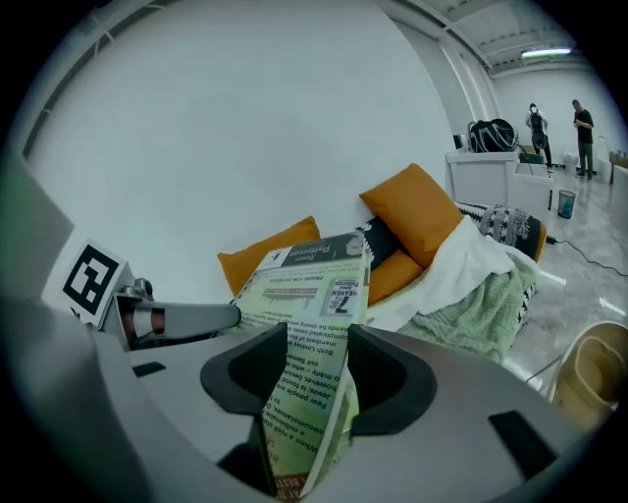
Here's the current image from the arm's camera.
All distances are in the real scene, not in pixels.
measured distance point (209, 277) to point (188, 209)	28.0 cm
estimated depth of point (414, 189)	56.6 cm
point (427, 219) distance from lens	52.7 cm
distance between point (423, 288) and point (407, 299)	6.9 cm
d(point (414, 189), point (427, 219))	15.3 cm
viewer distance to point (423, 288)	44.1 cm
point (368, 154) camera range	59.6 cm
